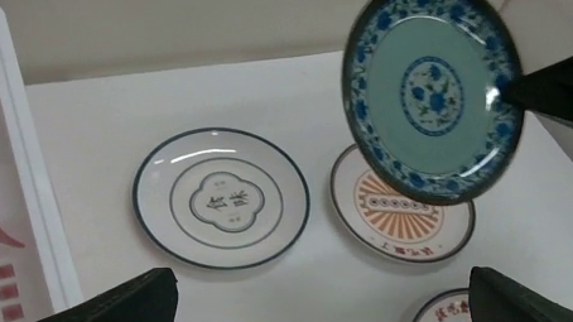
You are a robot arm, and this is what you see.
[request] Will moving the gripper forward by 0.07 metres overshoot the dish rack at <1, 267> at the fingertips? Write 1 for yes and 0 for no.
[reply] 0
[request] Which side should the gripper move toward to increase its distance from the dish rack at <1, 267>?
[reply] right
